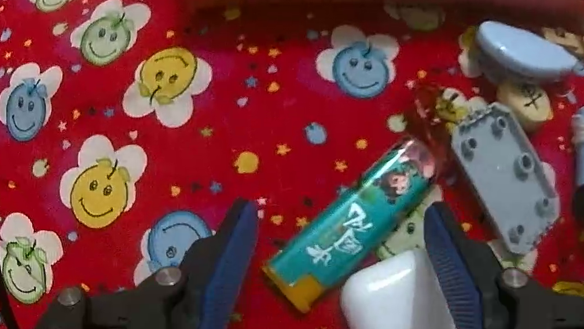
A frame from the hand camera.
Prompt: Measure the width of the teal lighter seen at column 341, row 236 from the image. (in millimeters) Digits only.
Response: 23

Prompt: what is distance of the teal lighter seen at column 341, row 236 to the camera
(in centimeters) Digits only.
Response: 12.3

